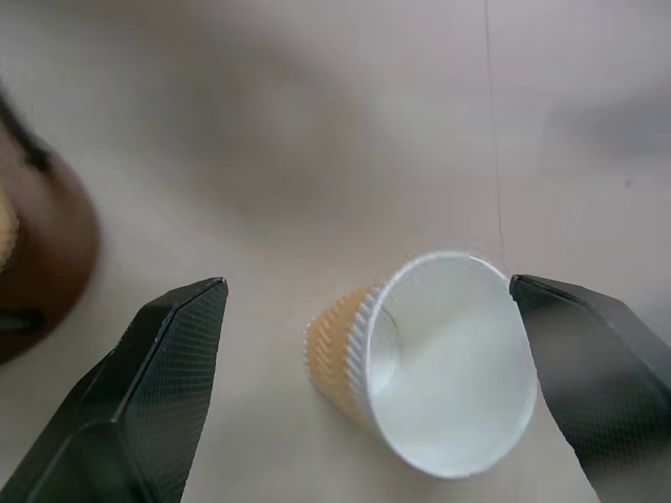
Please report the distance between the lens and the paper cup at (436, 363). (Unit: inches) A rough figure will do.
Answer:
The paper cup at (436, 363) lies at roughly 8 in from the camera.
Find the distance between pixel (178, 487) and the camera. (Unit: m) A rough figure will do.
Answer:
Pixel (178, 487) sits 0.07 m from the camera.
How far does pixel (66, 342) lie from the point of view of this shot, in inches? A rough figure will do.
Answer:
Pixel (66, 342) appears at a camera distance of 7 in.
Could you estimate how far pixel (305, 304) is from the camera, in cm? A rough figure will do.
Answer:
The camera sees pixel (305, 304) at a depth of 22 cm.
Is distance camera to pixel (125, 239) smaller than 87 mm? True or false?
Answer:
false
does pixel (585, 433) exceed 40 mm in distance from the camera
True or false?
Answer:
true
